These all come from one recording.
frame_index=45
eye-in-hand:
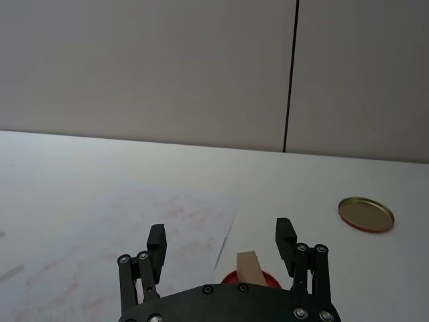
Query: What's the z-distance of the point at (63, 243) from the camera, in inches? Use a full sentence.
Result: Measured from the camera, the point at (63, 243) is 13.1 inches away.
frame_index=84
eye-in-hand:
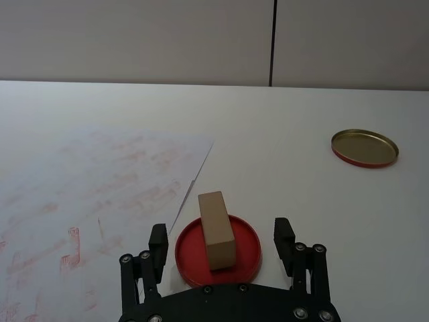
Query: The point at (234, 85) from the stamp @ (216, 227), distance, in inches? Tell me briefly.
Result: Straight-line distance, the point at (234, 85) to the stamp @ (216, 227): 12.6 inches.
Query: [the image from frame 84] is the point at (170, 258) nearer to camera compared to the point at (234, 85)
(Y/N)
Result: Y
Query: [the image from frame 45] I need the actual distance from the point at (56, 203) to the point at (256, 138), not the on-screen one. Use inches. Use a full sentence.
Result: As the crow flies, the point at (56, 203) to the point at (256, 138) is 14.1 inches.
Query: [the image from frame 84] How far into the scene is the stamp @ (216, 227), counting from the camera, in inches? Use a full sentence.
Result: The distance between the lens and the stamp @ (216, 227) is 7.0 inches.
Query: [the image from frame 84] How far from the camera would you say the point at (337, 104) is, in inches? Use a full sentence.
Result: The point at (337, 104) has a depth from the camera of 14.4 inches.
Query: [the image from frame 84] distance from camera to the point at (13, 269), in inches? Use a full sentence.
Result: Along the camera's viewing axis, the point at (13, 269) is 8.2 inches out.
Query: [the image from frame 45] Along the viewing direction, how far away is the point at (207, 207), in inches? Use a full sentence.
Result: From the lens, the point at (207, 207) is about 14.9 inches away.
